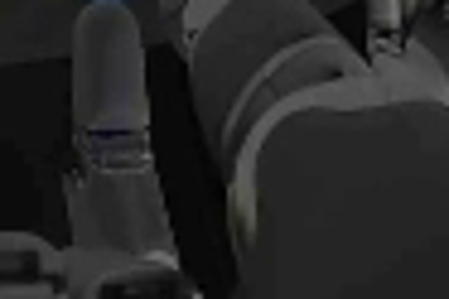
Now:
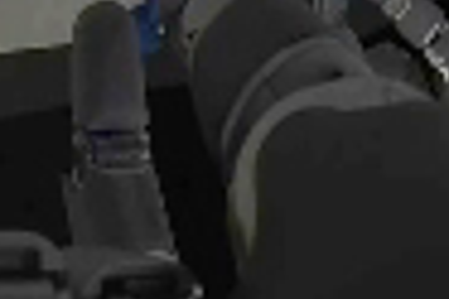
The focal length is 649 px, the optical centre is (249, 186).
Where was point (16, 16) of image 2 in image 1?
out of view
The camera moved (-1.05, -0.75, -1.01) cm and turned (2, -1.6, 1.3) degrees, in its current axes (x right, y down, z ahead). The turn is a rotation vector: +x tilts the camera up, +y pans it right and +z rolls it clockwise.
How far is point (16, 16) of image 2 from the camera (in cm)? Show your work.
In image 1: out of view, so can't triangulate
Depth by eye ≈ 29.5 cm
